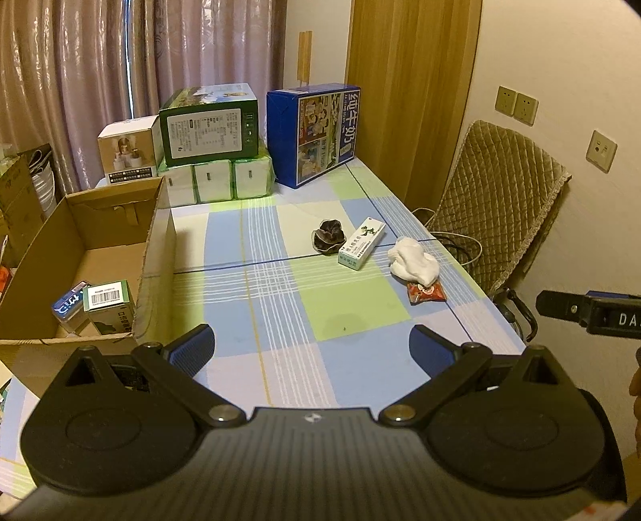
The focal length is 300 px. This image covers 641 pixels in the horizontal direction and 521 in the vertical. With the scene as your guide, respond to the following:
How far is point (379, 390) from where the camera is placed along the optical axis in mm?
330

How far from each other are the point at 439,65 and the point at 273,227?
0.80 meters

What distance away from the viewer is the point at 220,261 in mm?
498

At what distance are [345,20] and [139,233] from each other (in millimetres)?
787

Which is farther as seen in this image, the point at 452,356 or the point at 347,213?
the point at 347,213

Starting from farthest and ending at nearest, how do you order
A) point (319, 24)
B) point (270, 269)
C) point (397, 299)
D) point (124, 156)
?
point (319, 24)
point (124, 156)
point (270, 269)
point (397, 299)

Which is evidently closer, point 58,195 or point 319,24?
point 319,24

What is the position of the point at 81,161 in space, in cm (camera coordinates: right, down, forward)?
(-131.2, -52.9, 126.4)

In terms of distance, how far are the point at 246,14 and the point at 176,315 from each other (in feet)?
5.00

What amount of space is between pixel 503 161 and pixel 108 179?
3.602 feet

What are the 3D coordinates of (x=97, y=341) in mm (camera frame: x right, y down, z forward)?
(-188, 76, 205)

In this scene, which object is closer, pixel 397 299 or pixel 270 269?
pixel 397 299

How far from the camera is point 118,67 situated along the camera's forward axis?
1.05m

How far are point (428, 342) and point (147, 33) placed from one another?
1663 millimetres

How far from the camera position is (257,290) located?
0.45 metres

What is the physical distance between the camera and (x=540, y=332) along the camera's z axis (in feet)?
2.46

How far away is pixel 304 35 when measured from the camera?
952 mm

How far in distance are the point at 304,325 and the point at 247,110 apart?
424 mm

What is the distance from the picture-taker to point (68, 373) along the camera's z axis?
62 millimetres

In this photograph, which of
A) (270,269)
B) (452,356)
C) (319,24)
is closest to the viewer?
(452,356)

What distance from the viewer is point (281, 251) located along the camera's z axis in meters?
0.53

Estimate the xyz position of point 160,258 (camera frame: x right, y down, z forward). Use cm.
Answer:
(-20.5, 0.5, 36.7)

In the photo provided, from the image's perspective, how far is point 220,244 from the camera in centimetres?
53.3
